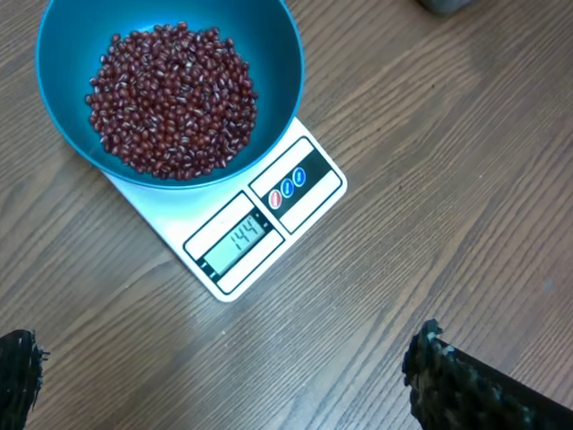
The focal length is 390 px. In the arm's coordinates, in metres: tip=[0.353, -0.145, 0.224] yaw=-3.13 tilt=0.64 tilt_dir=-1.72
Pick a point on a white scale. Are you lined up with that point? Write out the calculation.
White scale: at (232, 222)
Spot straight below the gripper: (195, 304)
Gap right in the picture ~ 0.028 m
Gap up in the picture ~ 0.066 m
Picture right, in the arm's axes = (cos(yaw), sin(yaw)) = (cos(-3.13), sin(-3.13)) = (-1.000, -0.012)
Picture up, in the arm's axes = (-sin(yaw), cos(yaw)) = (0.012, -1.000)
Move = gap right * picture right + gap up * picture up = 0.028 * (-1.000, -0.012) + 0.066 * (0.012, -1.000) = (-0.027, -0.066) m
Target = tip + move = (0.353, -0.145) + (-0.027, -0.066) = (0.326, -0.211) m
Distance to move = sqrt((-0.027)**2 + (-0.066)**2) = 0.071 m
Lined up (within 0.02 m)? 0.071 >= 0.02, so no
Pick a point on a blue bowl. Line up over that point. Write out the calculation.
Blue bowl: at (80, 25)
Spot straight below the gripper: (195, 304)
Gap right in the picture ~ -0.085 m
Gap up in the picture ~ 0.190 m
Picture right, in the arm's axes = (cos(yaw), sin(yaw)) = (cos(-3.13), sin(-3.13)) = (-1.000, -0.012)
Picture up, in the arm's axes = (-sin(yaw), cos(yaw)) = (0.012, -1.000)
Move = gap right * picture right + gap up * picture up = -0.085 * (-1.000, -0.012) + 0.190 * (0.012, -1.000) = (0.087, -0.189) m
Target = tip + move = (0.353, -0.145) + (0.087, -0.189) = (0.440, -0.334) m
Distance to move = sqrt(0.087**2 + (-0.189)**2) = 0.208 m
Lined up already (within 0.02 m)? 0.208 >= 0.02, so no
